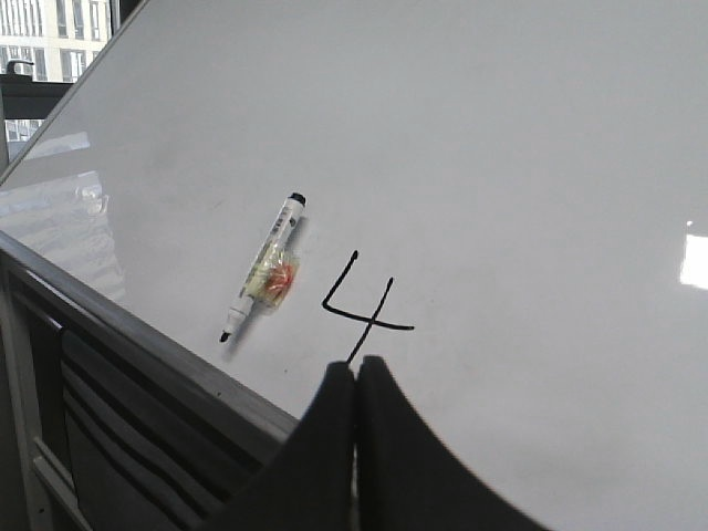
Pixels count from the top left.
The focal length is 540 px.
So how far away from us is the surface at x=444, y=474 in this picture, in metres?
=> 0.072 m
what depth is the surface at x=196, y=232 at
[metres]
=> 0.521 m
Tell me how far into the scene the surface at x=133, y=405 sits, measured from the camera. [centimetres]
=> 54.6 cm
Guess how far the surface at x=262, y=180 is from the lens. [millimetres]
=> 510 mm
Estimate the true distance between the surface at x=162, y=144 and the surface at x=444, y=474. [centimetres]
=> 62.6 cm
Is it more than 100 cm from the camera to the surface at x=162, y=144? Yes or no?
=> No
